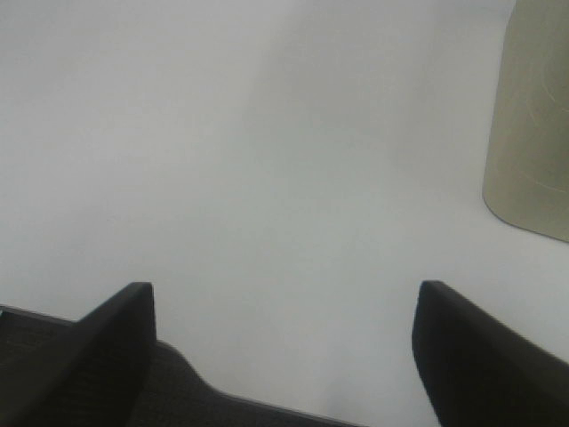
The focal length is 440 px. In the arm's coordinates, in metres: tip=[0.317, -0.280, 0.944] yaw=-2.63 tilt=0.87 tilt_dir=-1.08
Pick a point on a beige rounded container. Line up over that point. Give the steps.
Beige rounded container: at (533, 124)
Spot straight below the gripper: (270, 395)
Gap right in the picture ≈ 0.179 m
Gap up in the picture ≈ 0.161 m
Picture right, in the arm's axes = (cos(yaw), sin(yaw)) = (cos(-2.63), sin(-2.63)) = (-0.872, -0.490)
Picture up, in the arm's axes = (-sin(yaw), cos(yaw)) = (0.490, -0.872)
Move = gap right × picture right + gap up × picture up = 0.179 × (-0.872, -0.490) + 0.161 × (0.490, -0.872) = (-0.077, -0.228) m
Goal = tip + move = (0.317, -0.280) + (-0.077, -0.228) = (0.240, -0.508) m
Distance to move = √((-0.077)² + (-0.228)²) = 0.241 m
Lined up before the move (within 0.02 m)? 0.241 ≥ 0.02, so no
